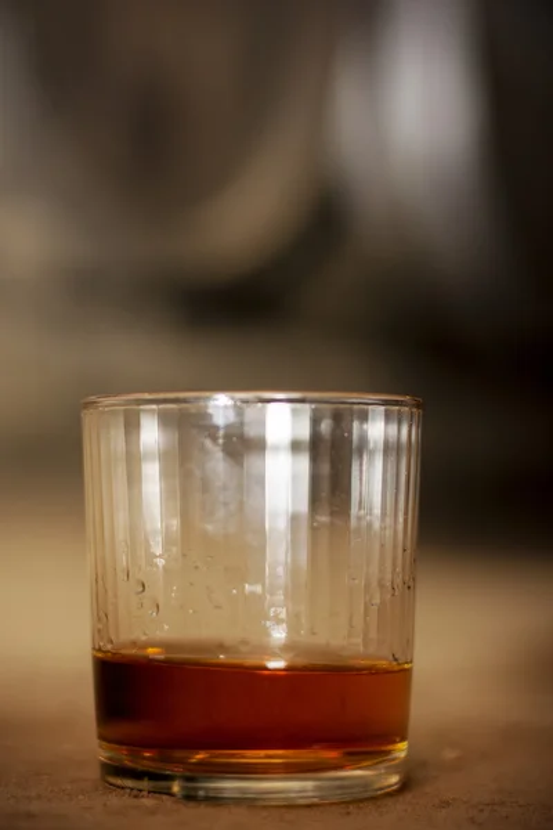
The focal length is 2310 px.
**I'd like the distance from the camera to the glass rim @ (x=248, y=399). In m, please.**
0.53 meters

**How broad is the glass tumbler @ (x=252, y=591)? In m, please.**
0.07 meters

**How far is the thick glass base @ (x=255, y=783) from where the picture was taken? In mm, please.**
529 millimeters

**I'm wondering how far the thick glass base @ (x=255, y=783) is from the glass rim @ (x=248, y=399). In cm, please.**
9 centimeters

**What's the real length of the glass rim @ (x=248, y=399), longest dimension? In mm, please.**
79 millimeters

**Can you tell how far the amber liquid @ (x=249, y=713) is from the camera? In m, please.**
0.53 meters

